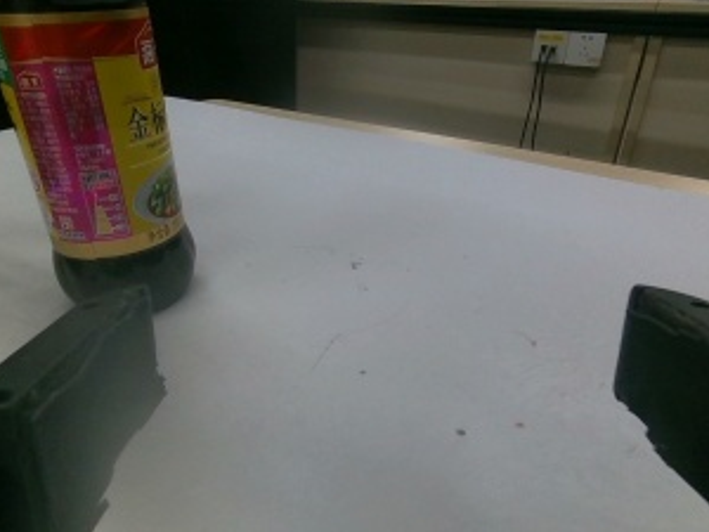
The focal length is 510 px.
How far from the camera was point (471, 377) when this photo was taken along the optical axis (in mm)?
208

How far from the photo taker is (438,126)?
63.69 inches

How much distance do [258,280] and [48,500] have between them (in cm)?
21.1

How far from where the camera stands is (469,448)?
17.6 cm

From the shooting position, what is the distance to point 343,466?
6.66 inches

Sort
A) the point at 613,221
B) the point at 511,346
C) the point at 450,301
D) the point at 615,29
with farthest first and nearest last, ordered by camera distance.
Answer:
the point at 615,29 → the point at 613,221 → the point at 450,301 → the point at 511,346

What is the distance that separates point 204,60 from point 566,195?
3.876 ft

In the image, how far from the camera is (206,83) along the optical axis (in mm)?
1342

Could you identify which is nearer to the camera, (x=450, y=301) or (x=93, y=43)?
(x=93, y=43)

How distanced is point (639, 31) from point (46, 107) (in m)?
1.425

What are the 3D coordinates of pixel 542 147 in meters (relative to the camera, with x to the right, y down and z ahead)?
(0.540, -0.340, 1.496)

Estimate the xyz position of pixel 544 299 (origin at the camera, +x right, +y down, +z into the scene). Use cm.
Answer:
(9.4, 1.6, 25.7)

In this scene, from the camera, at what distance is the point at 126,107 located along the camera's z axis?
0.666 feet

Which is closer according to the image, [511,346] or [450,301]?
[511,346]

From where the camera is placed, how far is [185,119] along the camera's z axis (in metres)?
0.560

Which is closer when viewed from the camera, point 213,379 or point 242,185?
point 213,379

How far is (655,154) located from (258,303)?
144.0 cm

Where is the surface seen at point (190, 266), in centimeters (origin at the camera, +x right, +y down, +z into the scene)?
(-8.2, 0.0, 25.2)

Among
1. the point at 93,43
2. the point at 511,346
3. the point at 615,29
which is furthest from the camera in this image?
the point at 615,29

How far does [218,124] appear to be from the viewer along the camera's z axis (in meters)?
0.540

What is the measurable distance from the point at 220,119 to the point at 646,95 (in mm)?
1206

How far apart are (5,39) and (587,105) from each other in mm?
1462

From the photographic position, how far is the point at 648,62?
1.293 m
